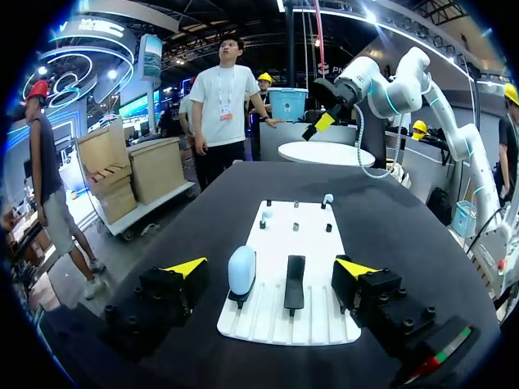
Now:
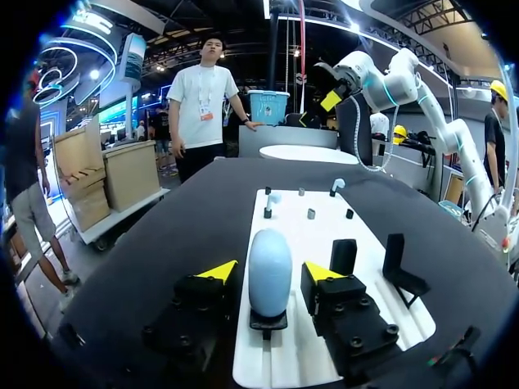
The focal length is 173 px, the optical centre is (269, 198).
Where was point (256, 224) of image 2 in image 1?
[253, 234]
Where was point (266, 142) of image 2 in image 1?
[286, 138]
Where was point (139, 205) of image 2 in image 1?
[165, 198]
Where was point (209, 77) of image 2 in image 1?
[229, 78]
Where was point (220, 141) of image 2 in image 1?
[242, 138]
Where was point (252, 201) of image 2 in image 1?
[255, 210]
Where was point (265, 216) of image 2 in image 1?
[260, 227]
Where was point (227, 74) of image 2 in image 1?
[247, 73]
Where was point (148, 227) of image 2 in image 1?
[176, 232]
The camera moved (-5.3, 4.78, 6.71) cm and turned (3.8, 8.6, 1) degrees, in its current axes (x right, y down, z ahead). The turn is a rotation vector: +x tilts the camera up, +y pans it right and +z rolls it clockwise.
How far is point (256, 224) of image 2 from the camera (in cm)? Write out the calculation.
In image 1: (253, 234)
Lens distortion: small
With the camera's turn undone = (253, 234) rotated by (-3.8, -8.6, -1) degrees = (227, 248)
Disparity in x = 227 - 256 = -29 px
Pixels from centre = 227 - 269 = -42 px
Depth = (focal length × move right - pixels from centre × move ahead) / disparity = (173 × (-5.3) - (-42) × 6.71) / (-29) = (-916.9 - (-281.82)) / (-29) = -635.08 / (-29) = 21.9 cm
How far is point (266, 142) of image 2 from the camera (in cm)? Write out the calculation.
In image 1: (286, 138)
Lens distortion: small
With the camera's turn undone = (286, 138) rotated by (-3.8, -8.6, -1) degrees = (259, 151)
Disparity in y = 151 - 142 = 9 px, too small to triangulate
Depth by eye ≈ 140.6 cm
